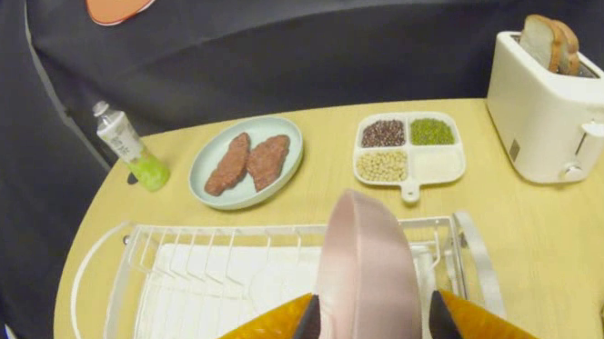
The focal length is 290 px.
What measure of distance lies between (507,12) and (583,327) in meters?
0.646

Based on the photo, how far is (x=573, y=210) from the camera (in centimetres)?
26.0

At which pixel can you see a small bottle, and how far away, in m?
(130, 146), 0.461 m

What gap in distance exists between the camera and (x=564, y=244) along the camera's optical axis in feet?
0.783

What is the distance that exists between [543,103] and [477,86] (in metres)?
0.367

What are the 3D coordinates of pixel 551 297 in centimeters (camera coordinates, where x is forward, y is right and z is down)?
(20.5, 26.6, 16.7)

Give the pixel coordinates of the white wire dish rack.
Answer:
(167, 275)

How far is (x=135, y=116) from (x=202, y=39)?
14.85 inches

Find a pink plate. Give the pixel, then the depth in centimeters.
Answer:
[368,321], 9.4 centimeters

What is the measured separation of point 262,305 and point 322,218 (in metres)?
0.159

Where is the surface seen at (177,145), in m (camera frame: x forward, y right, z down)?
(0.685, -0.316, -0.069)

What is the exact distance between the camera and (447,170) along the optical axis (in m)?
0.376

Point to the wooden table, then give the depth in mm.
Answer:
(558, 249), 238 mm

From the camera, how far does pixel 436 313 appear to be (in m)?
0.117

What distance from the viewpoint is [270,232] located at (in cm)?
30.7

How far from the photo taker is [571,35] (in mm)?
204

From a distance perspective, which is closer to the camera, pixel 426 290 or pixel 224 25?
pixel 426 290

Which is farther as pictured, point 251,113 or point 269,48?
point 251,113

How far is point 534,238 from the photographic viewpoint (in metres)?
0.264

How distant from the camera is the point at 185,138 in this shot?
699 mm

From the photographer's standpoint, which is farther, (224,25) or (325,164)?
(224,25)
